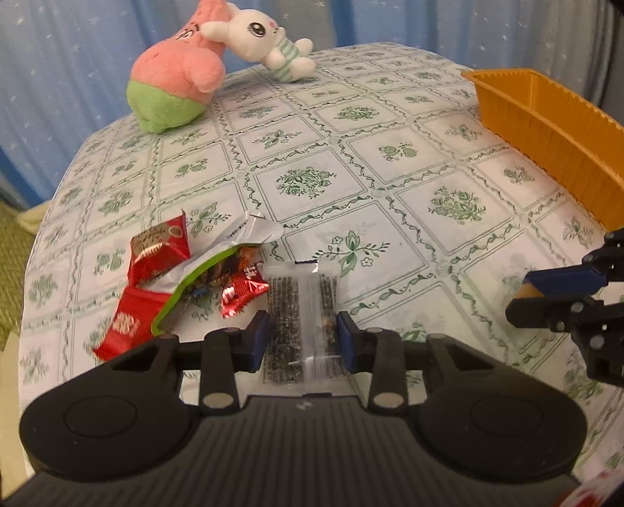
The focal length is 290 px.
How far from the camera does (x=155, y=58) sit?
30.5 centimetres

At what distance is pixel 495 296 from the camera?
0.541 ft

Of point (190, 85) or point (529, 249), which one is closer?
point (529, 249)

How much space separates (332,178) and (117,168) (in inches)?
12.04

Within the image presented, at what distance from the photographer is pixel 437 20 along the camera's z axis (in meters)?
0.592

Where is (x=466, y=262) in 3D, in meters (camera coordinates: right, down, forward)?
(0.115, 0.011, 0.186)

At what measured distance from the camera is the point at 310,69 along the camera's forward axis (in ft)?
1.322

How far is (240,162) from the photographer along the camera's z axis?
0.950 feet

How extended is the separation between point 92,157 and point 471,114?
1.955ft

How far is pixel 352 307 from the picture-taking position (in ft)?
0.588

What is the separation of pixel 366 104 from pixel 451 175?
163mm

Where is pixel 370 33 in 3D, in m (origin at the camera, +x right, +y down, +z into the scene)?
(0.179, -0.576, 0.621)

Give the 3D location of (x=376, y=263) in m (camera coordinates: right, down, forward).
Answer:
(0.049, 0.012, 0.197)

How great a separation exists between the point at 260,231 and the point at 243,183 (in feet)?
0.314

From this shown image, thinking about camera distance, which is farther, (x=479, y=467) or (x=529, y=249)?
(x=529, y=249)

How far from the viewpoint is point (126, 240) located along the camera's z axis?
244mm

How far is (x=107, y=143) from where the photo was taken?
1.384 feet

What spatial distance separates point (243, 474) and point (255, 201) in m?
0.230

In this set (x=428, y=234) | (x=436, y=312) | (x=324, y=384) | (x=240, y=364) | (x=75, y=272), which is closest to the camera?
(x=240, y=364)

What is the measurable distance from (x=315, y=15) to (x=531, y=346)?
27.97 inches

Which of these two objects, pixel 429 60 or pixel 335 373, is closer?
pixel 335 373

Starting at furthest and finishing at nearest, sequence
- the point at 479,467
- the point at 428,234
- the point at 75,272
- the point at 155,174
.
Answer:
the point at 155,174 > the point at 75,272 > the point at 428,234 > the point at 479,467

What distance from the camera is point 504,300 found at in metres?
0.162
